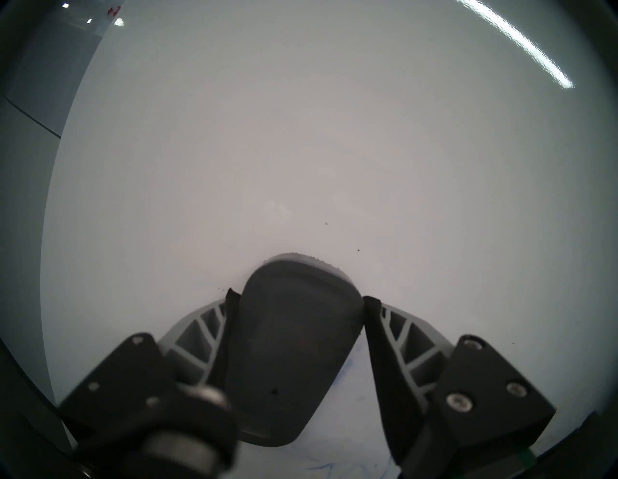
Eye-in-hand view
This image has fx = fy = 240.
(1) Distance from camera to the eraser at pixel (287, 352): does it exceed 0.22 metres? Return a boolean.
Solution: False
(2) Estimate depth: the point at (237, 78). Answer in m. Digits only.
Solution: 0.107
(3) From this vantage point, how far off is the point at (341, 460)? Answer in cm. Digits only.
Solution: 15.5
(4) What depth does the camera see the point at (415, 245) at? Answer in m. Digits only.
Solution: 0.119
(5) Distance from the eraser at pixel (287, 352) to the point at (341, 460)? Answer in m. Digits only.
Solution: 0.138
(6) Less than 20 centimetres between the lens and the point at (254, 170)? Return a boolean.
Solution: True
